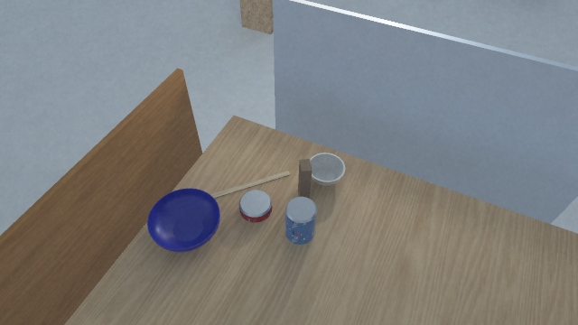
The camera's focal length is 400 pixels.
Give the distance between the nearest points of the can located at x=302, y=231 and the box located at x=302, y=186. About 5 cm
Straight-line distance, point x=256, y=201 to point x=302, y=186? About 13 cm
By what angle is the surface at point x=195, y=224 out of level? About 0 deg
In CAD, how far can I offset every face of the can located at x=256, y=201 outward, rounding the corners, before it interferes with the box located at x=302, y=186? About 8 cm
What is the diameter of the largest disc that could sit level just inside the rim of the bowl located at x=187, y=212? About 17 cm
